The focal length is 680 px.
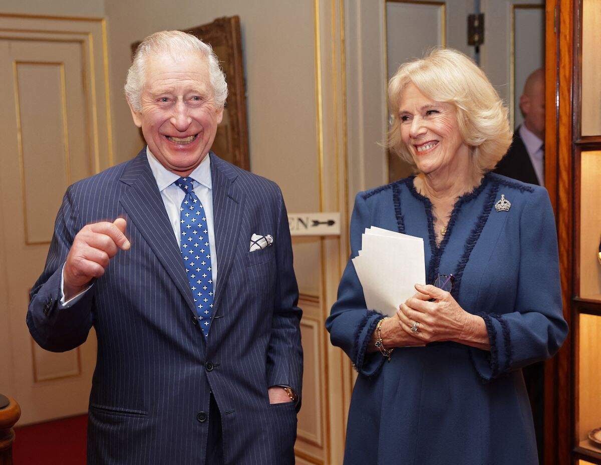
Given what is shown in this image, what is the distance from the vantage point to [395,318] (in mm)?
1870

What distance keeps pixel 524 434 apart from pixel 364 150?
80.2 inches

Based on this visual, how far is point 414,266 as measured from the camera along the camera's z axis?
71.3 inches

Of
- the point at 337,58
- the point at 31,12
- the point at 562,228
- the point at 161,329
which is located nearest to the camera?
the point at 161,329

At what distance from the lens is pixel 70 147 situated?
5363 mm

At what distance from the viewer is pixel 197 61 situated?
6.14 feet

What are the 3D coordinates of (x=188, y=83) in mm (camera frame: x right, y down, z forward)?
(-304, -403, 1845)

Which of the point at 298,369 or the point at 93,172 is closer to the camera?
the point at 298,369

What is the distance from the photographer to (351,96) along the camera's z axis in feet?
11.9

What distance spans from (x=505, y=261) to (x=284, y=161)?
226 cm

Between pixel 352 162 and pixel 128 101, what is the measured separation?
1863 millimetres

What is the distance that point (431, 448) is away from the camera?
6.23 feet

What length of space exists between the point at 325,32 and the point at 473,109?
71.5 inches

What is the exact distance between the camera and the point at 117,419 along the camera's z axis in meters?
1.79

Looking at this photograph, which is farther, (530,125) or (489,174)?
(530,125)

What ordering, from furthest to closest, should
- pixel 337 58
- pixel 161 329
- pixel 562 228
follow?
pixel 337 58 → pixel 562 228 → pixel 161 329

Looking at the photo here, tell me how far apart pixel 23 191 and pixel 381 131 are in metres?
2.96

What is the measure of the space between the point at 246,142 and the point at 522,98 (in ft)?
5.45

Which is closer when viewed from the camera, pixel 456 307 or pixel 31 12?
pixel 456 307

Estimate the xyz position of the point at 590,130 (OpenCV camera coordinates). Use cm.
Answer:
(104, -37, 245)

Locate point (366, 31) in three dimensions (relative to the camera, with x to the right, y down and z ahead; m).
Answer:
(0.35, -1.06, 3.60)

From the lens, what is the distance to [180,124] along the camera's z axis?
6.01ft

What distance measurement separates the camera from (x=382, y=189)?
83.8 inches
